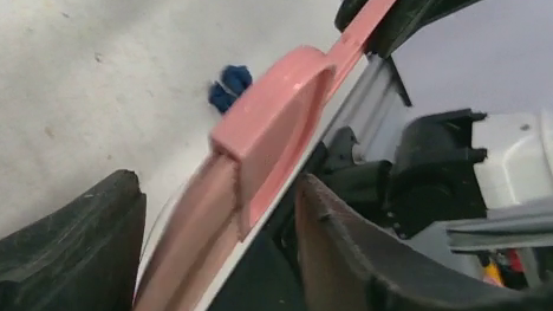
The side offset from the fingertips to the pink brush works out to 0.5 inches to the right.
